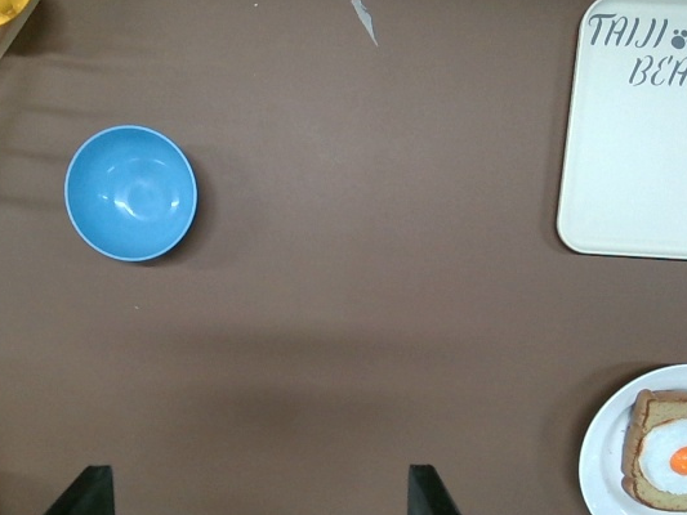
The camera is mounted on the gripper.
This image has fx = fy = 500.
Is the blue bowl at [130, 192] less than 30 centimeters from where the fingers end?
no
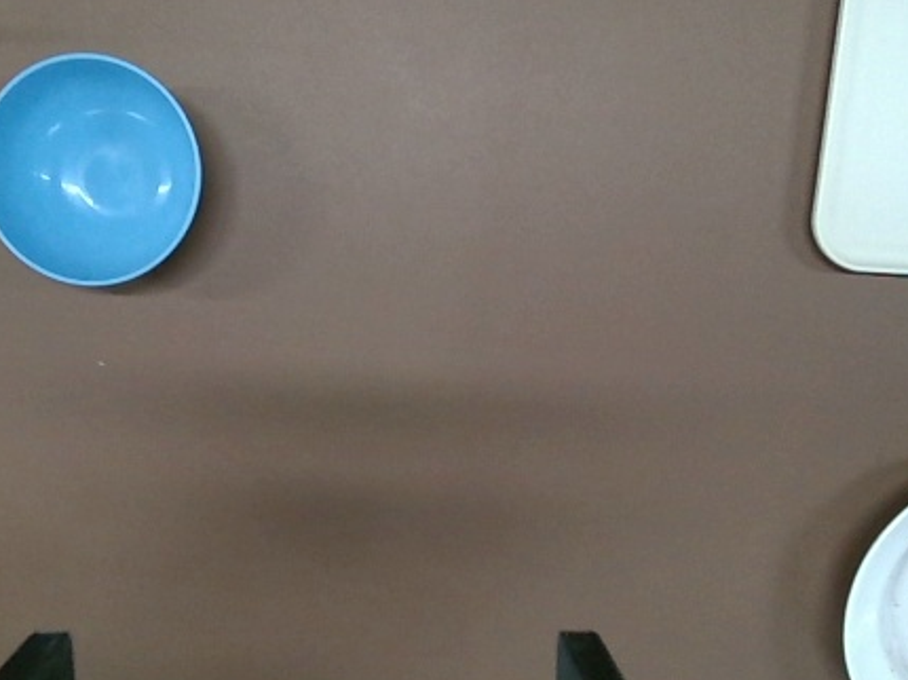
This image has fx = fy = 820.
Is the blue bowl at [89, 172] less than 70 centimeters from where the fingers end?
yes
